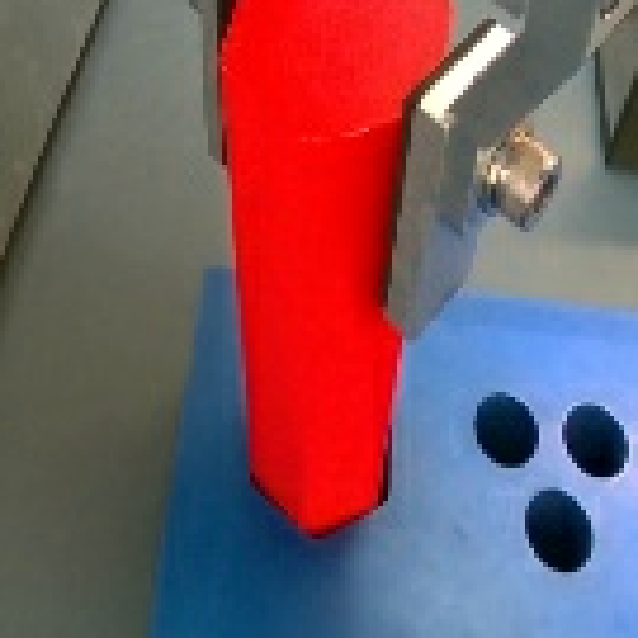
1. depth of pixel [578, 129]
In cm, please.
Roughly 35.5 centimeters from the viewpoint.
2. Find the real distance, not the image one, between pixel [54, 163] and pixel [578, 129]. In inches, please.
The distance is about 9.6 inches.
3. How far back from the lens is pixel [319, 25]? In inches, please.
About 5.1 inches.
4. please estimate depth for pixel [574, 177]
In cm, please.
Estimated at 34.1 centimeters.
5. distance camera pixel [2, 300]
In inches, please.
Somewhere near 11.6 inches.
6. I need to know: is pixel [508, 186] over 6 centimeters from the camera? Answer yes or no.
yes
